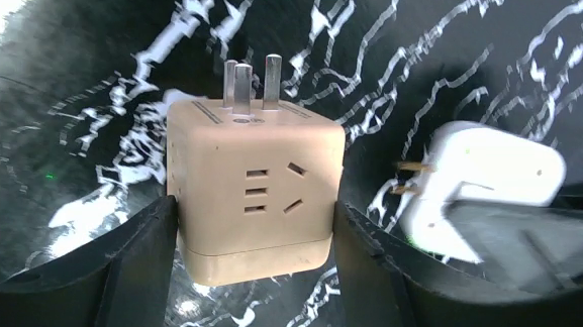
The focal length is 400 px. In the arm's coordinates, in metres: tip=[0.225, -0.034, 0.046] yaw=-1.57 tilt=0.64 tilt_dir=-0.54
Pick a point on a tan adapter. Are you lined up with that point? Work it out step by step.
Tan adapter: pixel (256, 164)
Going straight down, the gripper lands at: (256, 213)
Offset right in the picture ≈ -0.006 m
Offset up in the picture ≈ 0.025 m
Picture right, in the arm's axes = (cos(yaw), sin(yaw)) = (cos(-1.57), sin(-1.57)) = (0.001, -1.000)
Picture up, in the arm's axes = (-sin(yaw), cos(yaw)) = (1.000, 0.001)
Move = offset right × picture right + offset up × picture up = -0.006 × (0.001, -1.000) + 0.025 × (1.000, 0.001) = (0.025, 0.006) m
New position = tip + move = (0.225, -0.034) + (0.025, 0.006) = (0.250, -0.028) m
Length of the move = √(0.025² + 0.006²) = 0.026 m
Lined up (within 0.02 m)? 0.026 ≥ 0.02, so no
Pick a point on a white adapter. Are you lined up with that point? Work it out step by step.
White adapter: pixel (478, 162)
Going straight down, the gripper lands at: (256, 213)
Offset right in the picture ≈ 0.111 m
Offset up in the picture ≈ 0.007 m
Picture right, in the arm's axes = (cos(yaw), sin(yaw)) = (cos(-1.57), sin(-1.57)) = (0.001, -1.000)
Picture up, in the arm's axes = (-sin(yaw), cos(yaw)) = (1.000, 0.001)
Move = offset right × picture right + offset up × picture up = 0.111 × (0.001, -1.000) + 0.007 × (1.000, 0.001) = (0.007, -0.111) m
New position = tip + move = (0.225, -0.034) + (0.007, -0.111) = (0.232, -0.145) m
Length of the move = √(0.007² + (-0.111)²) = 0.111 m
Lined up (within 0.02 m)? 0.111 ≥ 0.02, so no
